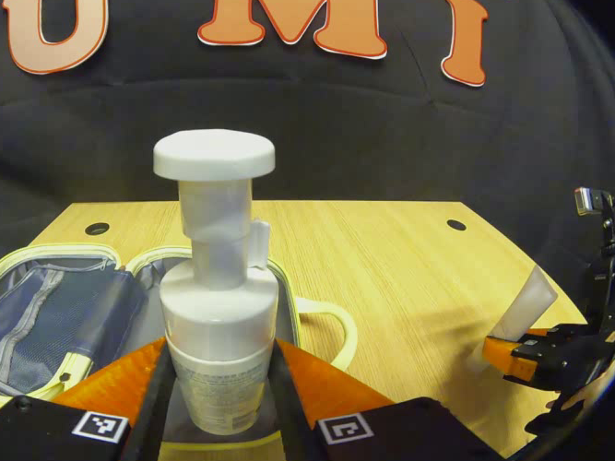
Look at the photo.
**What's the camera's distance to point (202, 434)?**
Point (202, 434) sits about 20.4 cm away.

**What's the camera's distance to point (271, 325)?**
Point (271, 325) sits about 11.1 cm away.

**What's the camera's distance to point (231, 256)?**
Point (231, 256) sits about 9.4 cm away.

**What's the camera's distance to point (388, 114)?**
Point (388, 114) sits about 62.1 cm away.

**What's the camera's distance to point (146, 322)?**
Point (146, 322) sits about 33.4 cm away.

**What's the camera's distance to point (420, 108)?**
Point (420, 108) sits about 62.6 cm away.

